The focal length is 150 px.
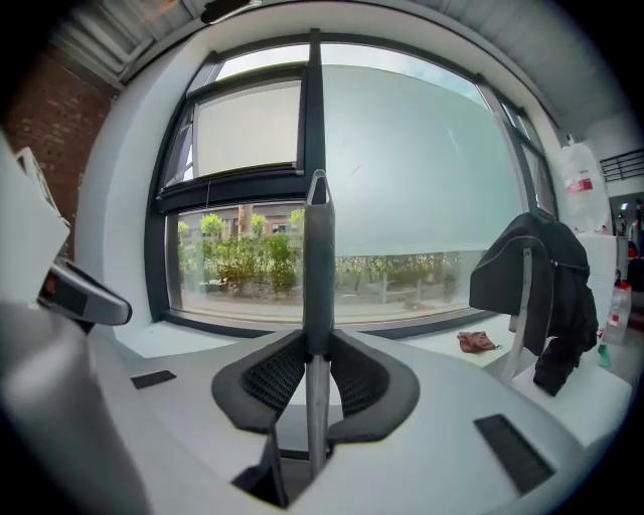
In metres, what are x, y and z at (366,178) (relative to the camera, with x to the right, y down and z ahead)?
(0.213, -0.349, 0.635)

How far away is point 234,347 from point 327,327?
0.196ft

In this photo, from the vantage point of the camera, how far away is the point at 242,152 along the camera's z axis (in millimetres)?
685

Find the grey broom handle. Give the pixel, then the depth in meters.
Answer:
(318, 263), 0.101 meters

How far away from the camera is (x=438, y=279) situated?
2.112ft

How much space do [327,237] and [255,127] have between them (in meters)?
0.988

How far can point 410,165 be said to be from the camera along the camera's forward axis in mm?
624

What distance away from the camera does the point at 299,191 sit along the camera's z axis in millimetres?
575

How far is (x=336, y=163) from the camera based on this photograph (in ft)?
2.084

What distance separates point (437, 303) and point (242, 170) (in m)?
1.118

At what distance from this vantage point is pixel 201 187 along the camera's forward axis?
56.8 centimetres

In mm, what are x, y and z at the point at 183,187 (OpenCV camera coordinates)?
(-677, -337, 569)

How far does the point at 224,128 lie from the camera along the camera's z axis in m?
0.682

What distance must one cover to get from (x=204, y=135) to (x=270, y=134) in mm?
501

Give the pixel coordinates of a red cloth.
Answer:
(475,342)

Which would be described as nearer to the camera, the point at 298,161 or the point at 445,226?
the point at 298,161

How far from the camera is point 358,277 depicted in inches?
25.72

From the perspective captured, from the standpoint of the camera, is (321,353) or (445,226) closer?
(321,353)

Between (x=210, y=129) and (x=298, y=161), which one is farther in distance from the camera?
(x=210, y=129)
